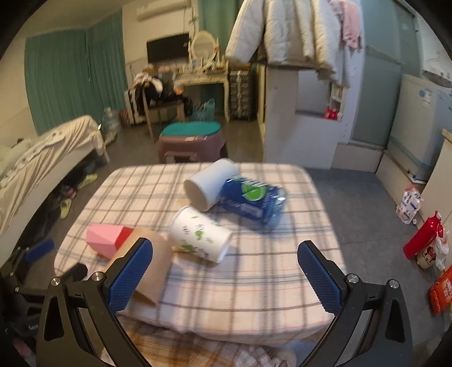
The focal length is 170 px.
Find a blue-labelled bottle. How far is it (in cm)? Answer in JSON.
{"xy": [259, 201], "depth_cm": 27.7}
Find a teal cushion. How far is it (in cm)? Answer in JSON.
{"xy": [200, 128], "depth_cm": 84.6}
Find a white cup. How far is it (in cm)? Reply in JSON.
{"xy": [193, 232], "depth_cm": 23.6}
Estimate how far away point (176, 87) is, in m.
2.06
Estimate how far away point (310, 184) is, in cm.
39.3
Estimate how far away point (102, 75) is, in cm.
223.9
